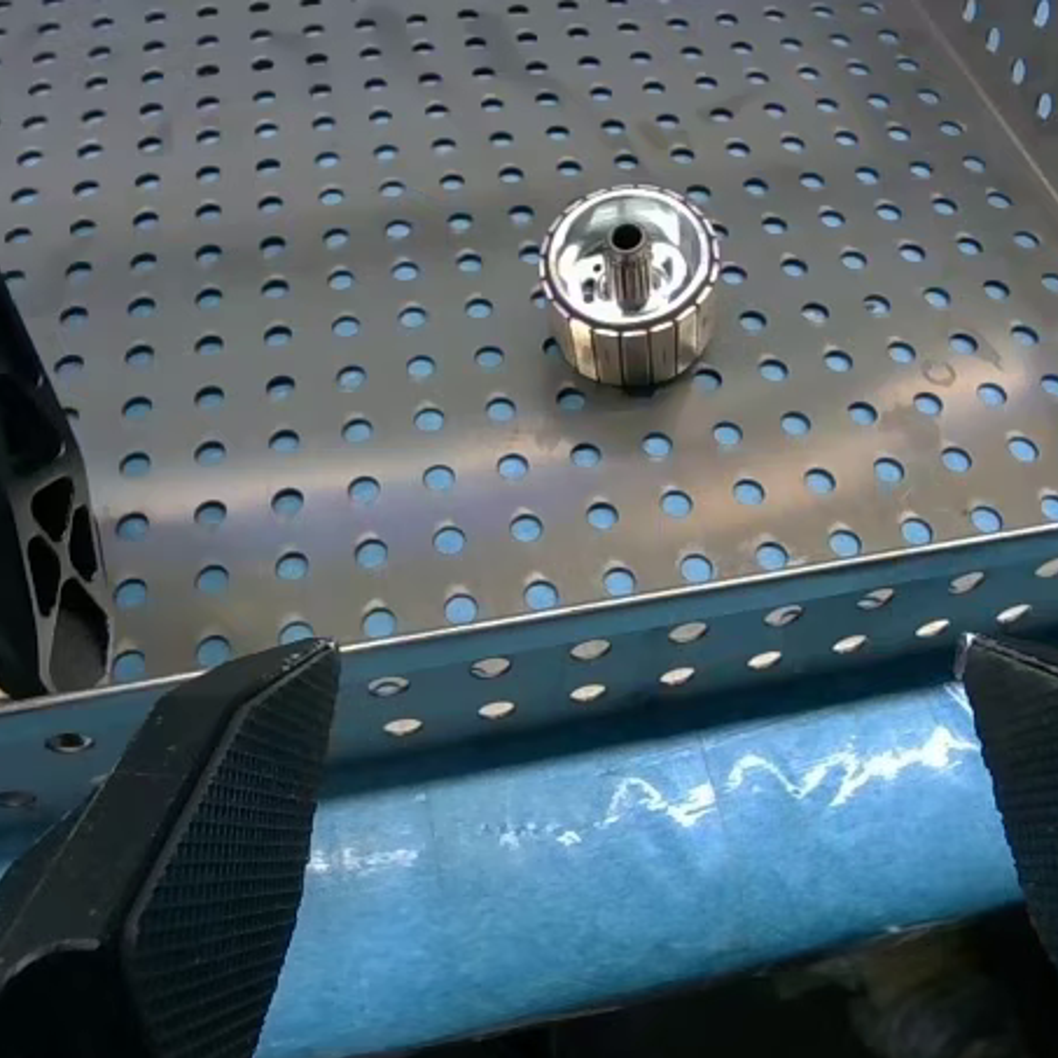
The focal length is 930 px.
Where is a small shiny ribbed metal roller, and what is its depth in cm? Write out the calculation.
Pixel: (631, 262)
Opposite edges: (629, 185), (629, 386)
Size in pixels = 386 - 185 = 201 px
Physical size ≈ 4.2 cm
Distance = focal length · physical size / size in pixels = 930 · 4.2 / 201 = 19.4 cm
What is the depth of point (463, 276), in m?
0.226
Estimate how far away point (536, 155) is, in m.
0.249
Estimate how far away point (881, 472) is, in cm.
19.7
